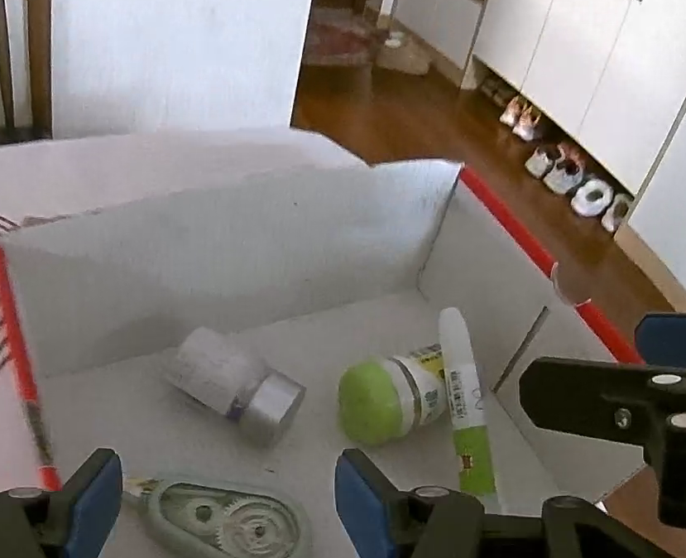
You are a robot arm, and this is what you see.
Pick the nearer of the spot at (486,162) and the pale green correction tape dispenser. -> the pale green correction tape dispenser
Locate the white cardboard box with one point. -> (237,252)
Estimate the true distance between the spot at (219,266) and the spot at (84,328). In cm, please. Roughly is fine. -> 8 centimetres
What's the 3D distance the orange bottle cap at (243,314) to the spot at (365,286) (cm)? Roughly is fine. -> not found
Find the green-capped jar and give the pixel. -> (390,396)
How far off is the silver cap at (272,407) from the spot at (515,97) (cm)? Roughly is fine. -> 243 centimetres
